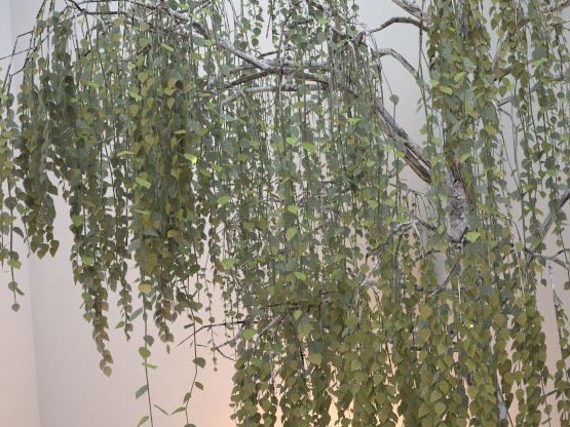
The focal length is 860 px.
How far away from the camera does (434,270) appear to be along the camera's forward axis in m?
3.31

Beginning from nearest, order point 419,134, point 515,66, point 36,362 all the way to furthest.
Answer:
1. point 515,66
2. point 419,134
3. point 36,362

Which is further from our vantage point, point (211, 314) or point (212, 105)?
point (211, 314)

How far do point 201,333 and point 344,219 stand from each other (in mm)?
2178

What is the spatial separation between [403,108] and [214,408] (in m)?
1.44

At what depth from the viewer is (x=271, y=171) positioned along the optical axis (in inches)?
88.9

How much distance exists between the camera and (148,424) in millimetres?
4013

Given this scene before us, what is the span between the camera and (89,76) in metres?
2.24

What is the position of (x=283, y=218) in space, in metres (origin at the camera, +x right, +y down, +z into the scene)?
(0.00, 0.01, 1.97)

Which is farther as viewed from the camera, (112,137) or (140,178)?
(112,137)

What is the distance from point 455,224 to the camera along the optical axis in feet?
8.60

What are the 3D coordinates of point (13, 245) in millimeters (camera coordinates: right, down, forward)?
(-1106, 160, 4464)

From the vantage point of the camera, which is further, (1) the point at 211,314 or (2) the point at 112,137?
(1) the point at 211,314

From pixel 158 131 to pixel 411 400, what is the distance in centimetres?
76

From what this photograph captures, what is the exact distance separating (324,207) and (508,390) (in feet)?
4.50

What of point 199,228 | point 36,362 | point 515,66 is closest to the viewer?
point 515,66

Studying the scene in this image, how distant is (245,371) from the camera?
78.8 inches

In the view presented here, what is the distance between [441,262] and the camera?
3.30 meters

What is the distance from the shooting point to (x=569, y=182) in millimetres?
1653

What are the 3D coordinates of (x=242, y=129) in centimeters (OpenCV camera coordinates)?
(-12, -25, 291)

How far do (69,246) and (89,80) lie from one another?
2.09 m

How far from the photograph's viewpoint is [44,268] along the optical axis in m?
4.44

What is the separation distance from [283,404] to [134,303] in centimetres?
215
